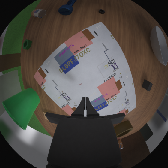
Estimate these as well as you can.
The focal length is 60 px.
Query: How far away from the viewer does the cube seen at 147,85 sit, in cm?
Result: 10.7 cm.
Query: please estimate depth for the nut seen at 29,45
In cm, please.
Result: 8.0 cm.
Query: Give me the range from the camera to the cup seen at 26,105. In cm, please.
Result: 8.3 cm.
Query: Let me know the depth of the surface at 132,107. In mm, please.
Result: 161 mm.
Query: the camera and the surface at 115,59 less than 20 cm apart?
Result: Yes.
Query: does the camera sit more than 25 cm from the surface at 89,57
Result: No.
